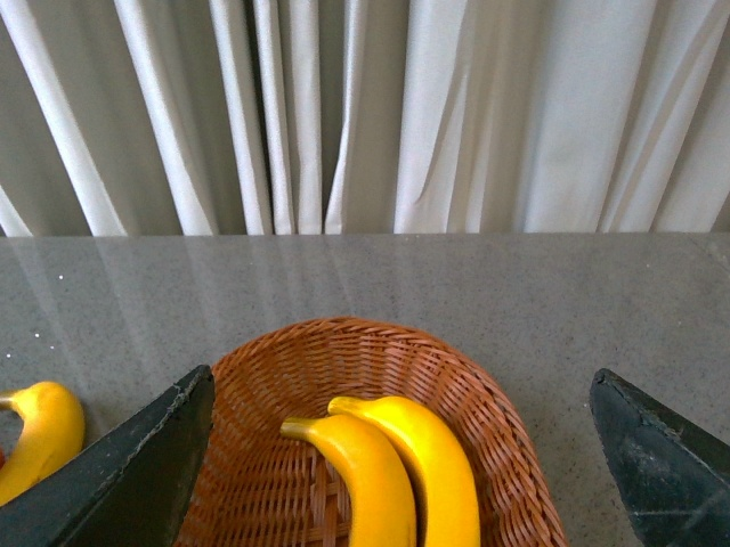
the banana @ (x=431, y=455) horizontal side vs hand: Right
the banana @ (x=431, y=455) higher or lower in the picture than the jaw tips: Lower
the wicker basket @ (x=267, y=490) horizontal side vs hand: Left
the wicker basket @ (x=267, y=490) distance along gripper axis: 11.6 cm
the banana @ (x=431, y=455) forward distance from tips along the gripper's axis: 11.3 cm
